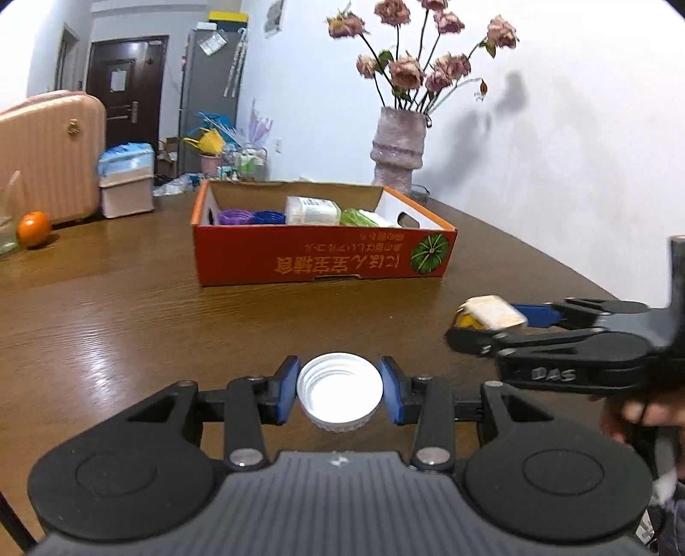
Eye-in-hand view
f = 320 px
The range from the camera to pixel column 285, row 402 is 0.10 m.
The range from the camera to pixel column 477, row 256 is 0.53 m.
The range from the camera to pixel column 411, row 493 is 0.05 m.
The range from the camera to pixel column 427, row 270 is 0.42 m.
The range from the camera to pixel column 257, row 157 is 2.00 m.
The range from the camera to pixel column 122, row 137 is 3.33 m.
